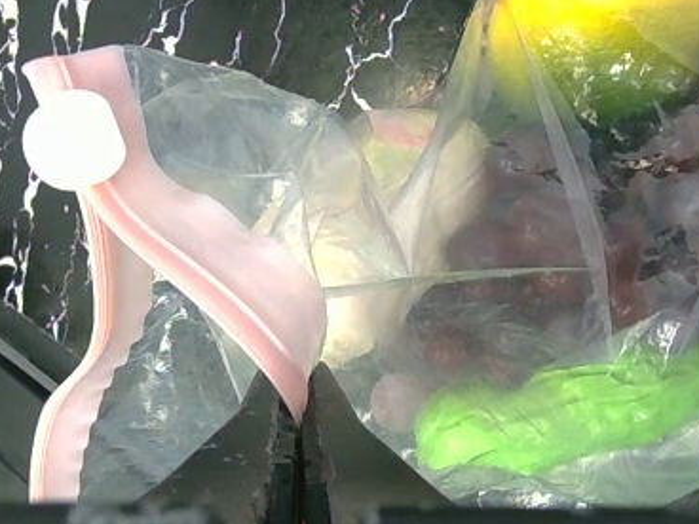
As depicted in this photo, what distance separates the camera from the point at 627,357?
0.252 m

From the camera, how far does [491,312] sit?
260 millimetres

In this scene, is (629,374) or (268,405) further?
(629,374)

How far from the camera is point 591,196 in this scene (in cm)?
25.3

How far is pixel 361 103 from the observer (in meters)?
0.347

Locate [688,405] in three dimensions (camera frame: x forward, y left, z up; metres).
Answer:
(0.256, -0.114, -0.049)

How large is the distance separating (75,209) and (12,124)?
0.070 meters

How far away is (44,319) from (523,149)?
326mm

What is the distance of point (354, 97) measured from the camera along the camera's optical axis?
348mm

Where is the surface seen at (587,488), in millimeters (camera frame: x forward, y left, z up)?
(286, -91, -87)

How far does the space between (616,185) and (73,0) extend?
31.7 centimetres

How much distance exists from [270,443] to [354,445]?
11mm

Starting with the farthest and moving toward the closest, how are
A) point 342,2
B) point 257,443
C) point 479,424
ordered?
point 342,2, point 479,424, point 257,443

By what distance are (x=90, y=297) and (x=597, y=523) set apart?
0.433 m

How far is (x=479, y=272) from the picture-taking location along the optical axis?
263 millimetres

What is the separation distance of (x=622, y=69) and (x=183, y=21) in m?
0.233

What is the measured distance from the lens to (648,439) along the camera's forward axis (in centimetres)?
26.3

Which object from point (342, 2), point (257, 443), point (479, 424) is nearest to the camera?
point (257, 443)

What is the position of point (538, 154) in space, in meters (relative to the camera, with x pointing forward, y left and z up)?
(0.259, -0.064, 0.037)

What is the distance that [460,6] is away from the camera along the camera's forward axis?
32.2 centimetres

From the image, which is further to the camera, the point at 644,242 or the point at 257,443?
the point at 644,242

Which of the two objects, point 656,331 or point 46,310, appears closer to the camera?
point 656,331

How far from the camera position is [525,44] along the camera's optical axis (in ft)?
0.834
